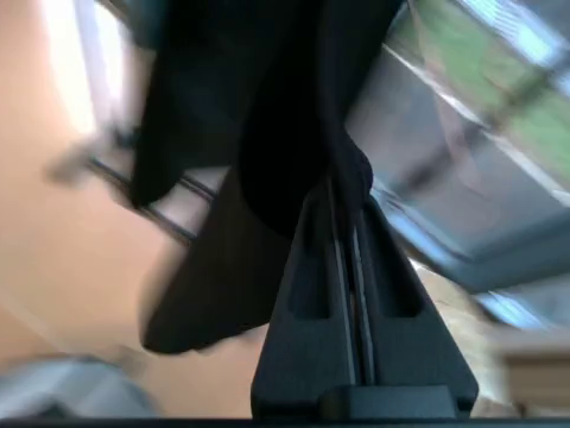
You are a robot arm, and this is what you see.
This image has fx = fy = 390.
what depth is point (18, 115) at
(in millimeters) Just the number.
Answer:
1116
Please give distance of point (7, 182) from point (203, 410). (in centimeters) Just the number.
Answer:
79.2
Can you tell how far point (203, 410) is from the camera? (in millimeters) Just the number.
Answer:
1004
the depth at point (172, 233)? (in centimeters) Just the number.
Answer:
113.1
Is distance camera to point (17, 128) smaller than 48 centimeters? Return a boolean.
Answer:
False
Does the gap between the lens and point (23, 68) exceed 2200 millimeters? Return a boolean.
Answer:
False
